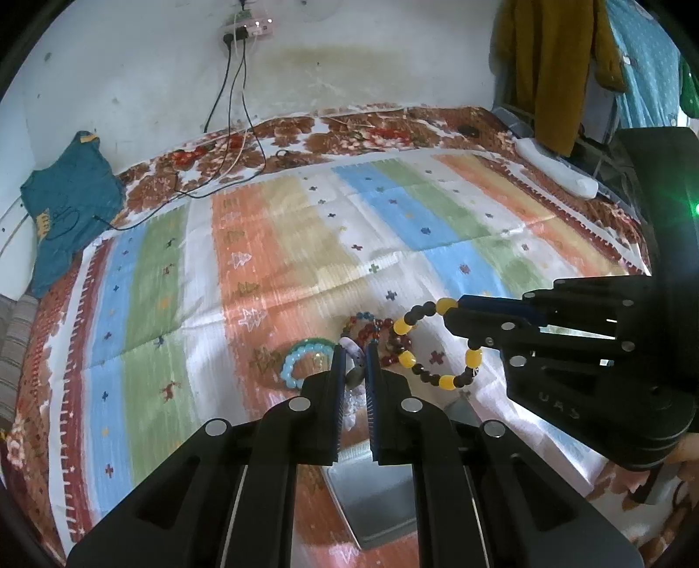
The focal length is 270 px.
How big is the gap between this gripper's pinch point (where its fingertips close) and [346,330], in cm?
21.2

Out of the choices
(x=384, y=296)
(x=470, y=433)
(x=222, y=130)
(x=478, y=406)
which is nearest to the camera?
(x=470, y=433)

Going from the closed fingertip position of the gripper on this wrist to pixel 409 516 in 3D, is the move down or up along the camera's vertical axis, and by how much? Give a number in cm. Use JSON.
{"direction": "down", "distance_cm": 18.6}

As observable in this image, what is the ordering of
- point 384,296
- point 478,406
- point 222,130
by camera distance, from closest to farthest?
point 478,406 → point 384,296 → point 222,130

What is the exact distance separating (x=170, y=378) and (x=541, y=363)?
372mm

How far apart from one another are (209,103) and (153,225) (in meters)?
0.523

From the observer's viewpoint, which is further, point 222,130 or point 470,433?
point 222,130

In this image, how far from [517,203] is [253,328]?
69.4cm

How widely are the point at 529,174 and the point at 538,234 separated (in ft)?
1.449

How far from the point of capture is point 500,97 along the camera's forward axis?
0.973 metres

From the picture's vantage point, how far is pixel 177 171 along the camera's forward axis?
0.648m

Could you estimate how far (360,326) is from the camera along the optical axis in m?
0.345

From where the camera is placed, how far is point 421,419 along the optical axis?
0.232ft

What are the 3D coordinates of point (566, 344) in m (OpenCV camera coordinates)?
(0.086, 0.022, 0.082)

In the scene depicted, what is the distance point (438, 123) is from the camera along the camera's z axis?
0.898m

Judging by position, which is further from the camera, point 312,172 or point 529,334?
point 312,172

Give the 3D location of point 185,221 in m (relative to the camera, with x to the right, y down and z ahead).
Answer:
(-0.373, -0.148, 0.496)

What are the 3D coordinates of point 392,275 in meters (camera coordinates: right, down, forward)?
(0.056, -0.019, 0.400)

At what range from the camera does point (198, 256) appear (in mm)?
423

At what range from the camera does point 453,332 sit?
6.17 inches

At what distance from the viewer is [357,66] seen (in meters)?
0.756

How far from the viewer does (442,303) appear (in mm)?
161

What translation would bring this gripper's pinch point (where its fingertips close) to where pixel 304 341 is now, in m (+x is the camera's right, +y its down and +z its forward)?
(-0.062, 0.031, 0.196)

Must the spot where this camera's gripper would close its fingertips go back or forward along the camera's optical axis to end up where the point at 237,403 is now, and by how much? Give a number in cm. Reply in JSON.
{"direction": "forward", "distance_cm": 13.1}

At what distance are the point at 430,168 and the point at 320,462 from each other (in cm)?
77.0

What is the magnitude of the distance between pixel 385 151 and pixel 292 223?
17.90 inches

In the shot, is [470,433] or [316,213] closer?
[470,433]
